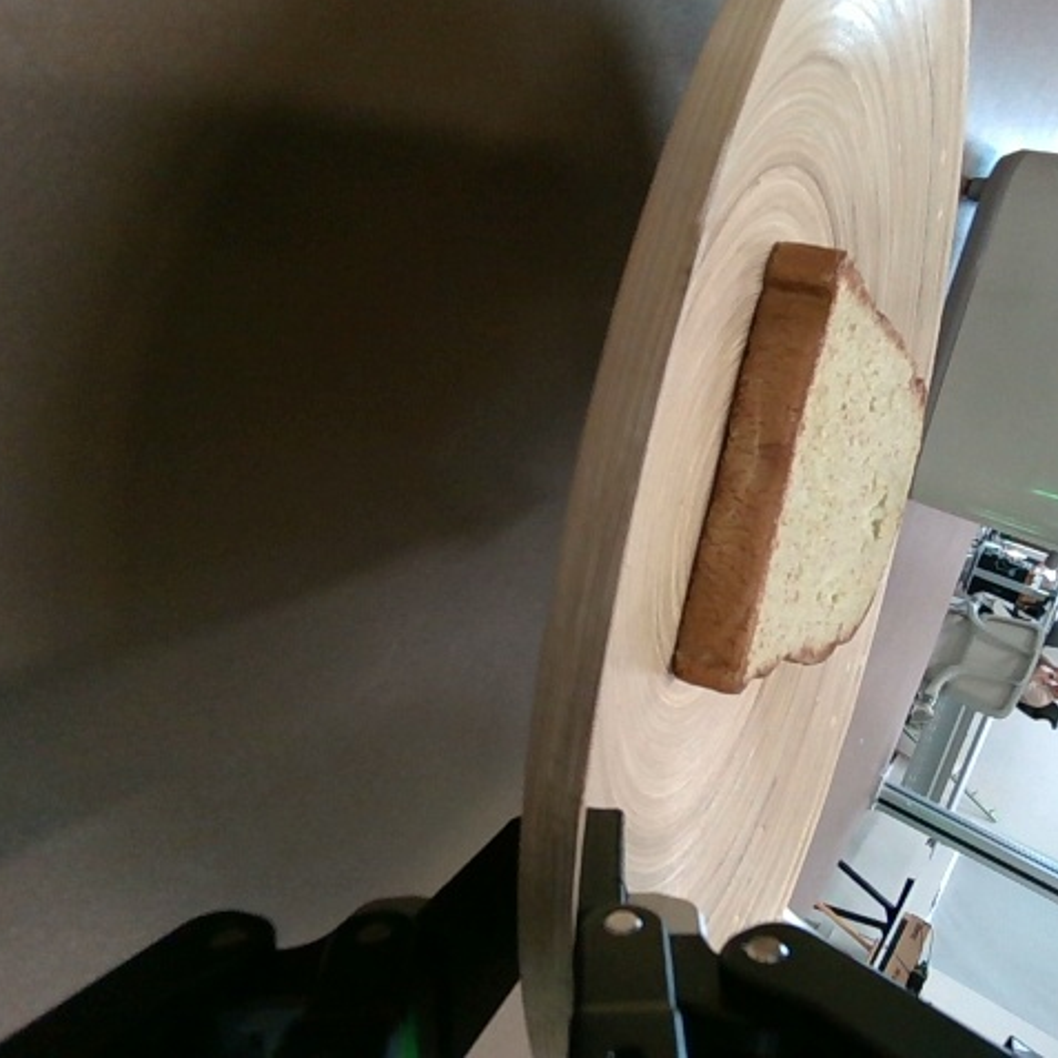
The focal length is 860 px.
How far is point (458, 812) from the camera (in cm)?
28.4
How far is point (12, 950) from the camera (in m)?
0.163
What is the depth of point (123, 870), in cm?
17.9
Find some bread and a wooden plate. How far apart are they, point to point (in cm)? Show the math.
Bread: at (828, 402), depth ≈ 18.5 cm
Wooden plate: at (817, 131), depth ≈ 17.6 cm
Gap in the image plane ≈ 5.5 cm
Depth gap = 18.5 − 17.6 = 0.9 cm
Distance = √(gap in the image plane² + depth gap²) = √(5.5² + 0.9²) = 5.6 cm
